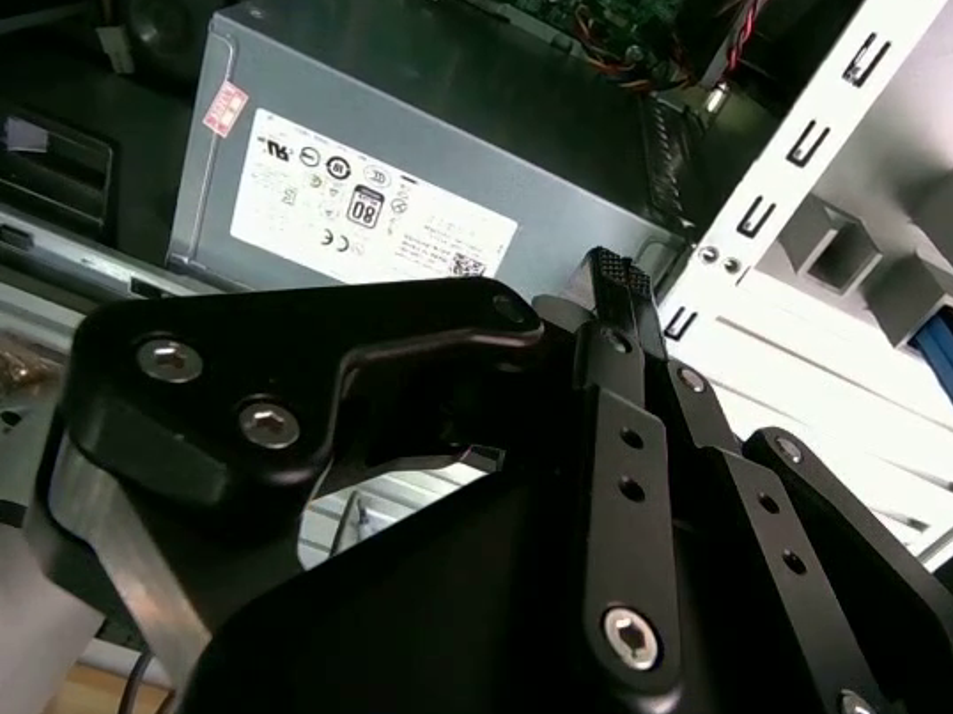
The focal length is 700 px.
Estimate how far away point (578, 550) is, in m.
0.07
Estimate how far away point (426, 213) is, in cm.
20.3
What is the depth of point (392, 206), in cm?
20.3
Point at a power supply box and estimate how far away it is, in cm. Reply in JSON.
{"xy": [387, 135], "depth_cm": 19.1}
